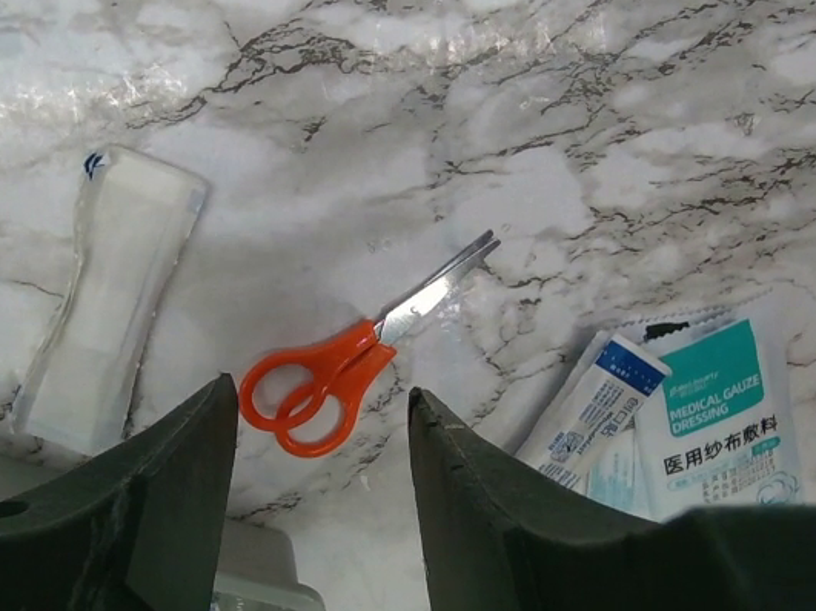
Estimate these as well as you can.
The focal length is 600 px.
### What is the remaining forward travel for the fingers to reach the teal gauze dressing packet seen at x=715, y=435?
2.3 centimeters.

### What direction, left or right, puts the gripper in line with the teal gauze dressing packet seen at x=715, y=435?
Right.

